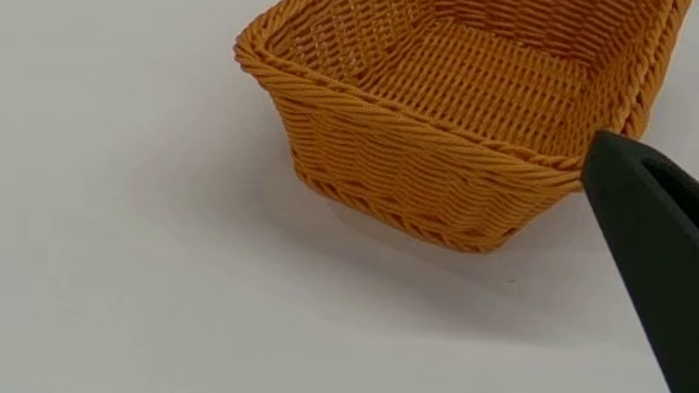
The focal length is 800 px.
Could you estimate how far the spot at x=467, y=62 is from the camera, in millimeters? Roughly is fine.
550 mm

Would you say the spot at x=148, y=258 or the spot at x=1, y=364 is farther from the camera?
the spot at x=148, y=258

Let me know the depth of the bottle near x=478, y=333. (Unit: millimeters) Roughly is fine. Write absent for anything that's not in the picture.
absent

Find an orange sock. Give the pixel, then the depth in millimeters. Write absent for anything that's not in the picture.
absent

Depth of the basket near x=467, y=72 from the viewer, in millimeters? Roughly is fine. Write absent for anything that's not in the picture.
539 mm

